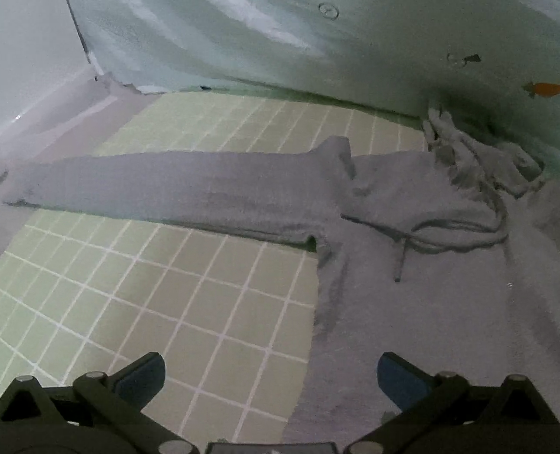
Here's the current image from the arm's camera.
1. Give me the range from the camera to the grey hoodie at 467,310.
About 229 mm.
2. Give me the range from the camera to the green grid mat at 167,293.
About 259 mm.
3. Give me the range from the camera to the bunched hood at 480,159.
About 331 mm.
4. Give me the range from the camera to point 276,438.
About 178 mm.
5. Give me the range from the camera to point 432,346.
About 211 mm.
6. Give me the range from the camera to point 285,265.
About 279 mm.
